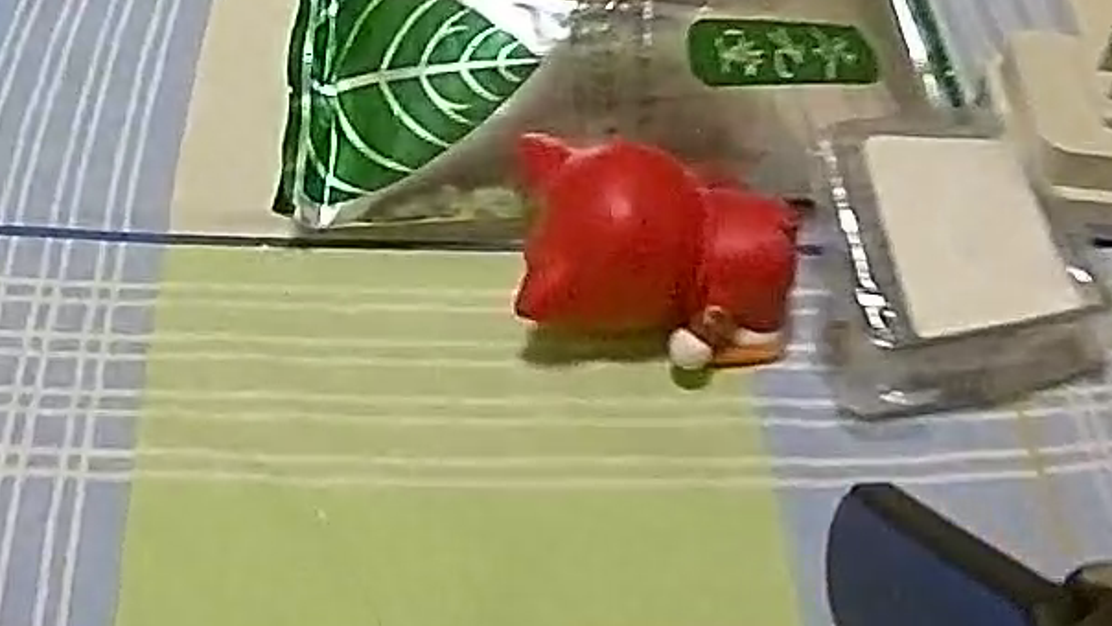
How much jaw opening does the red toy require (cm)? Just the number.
4.3
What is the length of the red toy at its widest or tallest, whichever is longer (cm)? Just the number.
6.3
